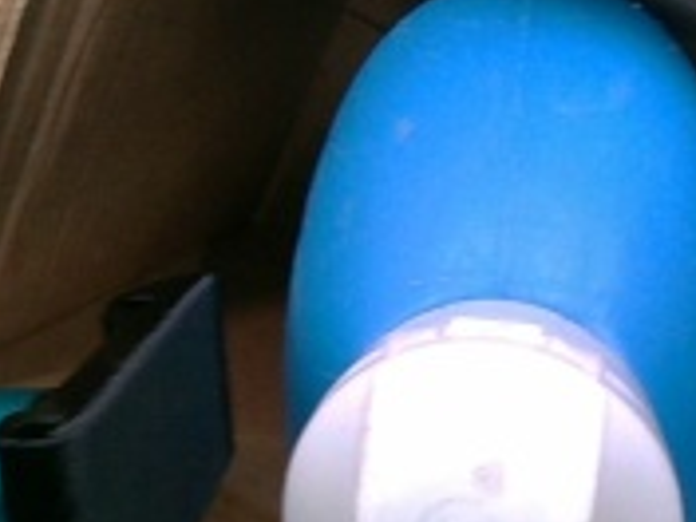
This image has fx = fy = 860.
Looking from the camera, how much further away is the surface at (306, 25) than the surface at (152, 132)?
Answer: approximately 2.6 inches
Looking from the camera, how much further away is the surface at (270, 85) than the surface at (132, 512)?
Answer: approximately 5.5 inches
Looking from the camera, how much further away is the surface at (187, 239) than the surface at (104, 124)?
Answer: approximately 3.0 inches
Where along the depth axis is the surface at (512, 88), counting from the camera?
Answer: approximately 3.6 inches
